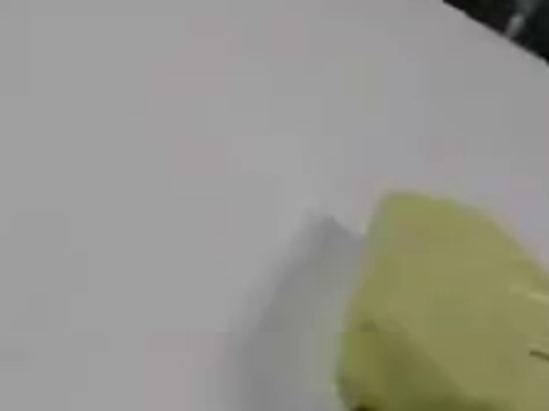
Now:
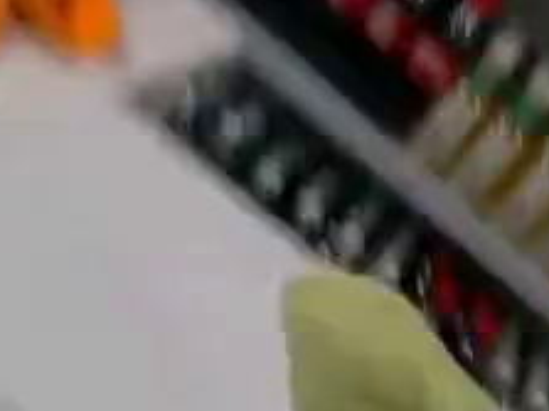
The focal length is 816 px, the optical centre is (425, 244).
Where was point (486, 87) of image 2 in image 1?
out of view
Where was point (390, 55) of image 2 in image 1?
out of view
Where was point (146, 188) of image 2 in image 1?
out of view
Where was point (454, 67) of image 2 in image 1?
out of view
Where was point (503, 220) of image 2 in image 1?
out of view
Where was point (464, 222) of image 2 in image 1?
out of view
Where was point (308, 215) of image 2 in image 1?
out of view
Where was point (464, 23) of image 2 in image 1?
out of view
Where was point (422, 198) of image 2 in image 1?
out of view
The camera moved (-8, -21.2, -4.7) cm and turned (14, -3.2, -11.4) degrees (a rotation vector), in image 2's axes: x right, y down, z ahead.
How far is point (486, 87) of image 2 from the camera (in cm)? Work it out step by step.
Same point in image 1: out of view, so can't triangulate
Depth by eye ≈ 104.2 cm
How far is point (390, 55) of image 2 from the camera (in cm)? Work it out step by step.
Same point in image 1: out of view, so can't triangulate
Depth by eye ≈ 104.4 cm
